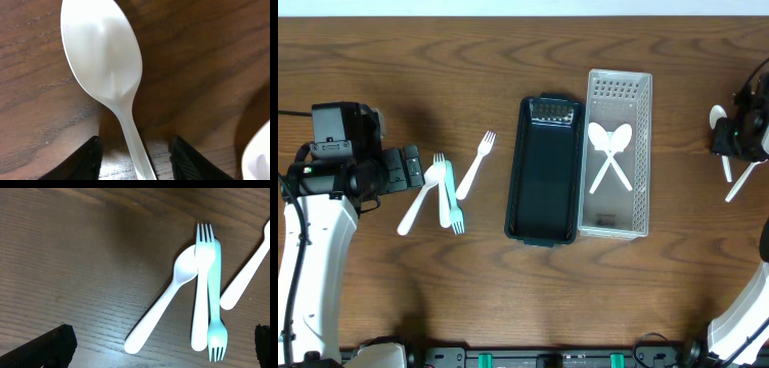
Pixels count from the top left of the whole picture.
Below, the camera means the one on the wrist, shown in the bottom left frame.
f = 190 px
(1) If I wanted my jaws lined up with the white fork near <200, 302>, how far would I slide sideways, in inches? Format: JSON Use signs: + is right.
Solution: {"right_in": 1.9}
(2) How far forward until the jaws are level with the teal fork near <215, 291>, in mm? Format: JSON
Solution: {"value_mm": 137}
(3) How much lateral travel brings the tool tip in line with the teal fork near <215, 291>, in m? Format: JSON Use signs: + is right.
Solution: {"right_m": 0.067}
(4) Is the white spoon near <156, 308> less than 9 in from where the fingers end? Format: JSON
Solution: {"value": true}
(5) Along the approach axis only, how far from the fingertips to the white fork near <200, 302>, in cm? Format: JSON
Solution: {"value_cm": 12.9}
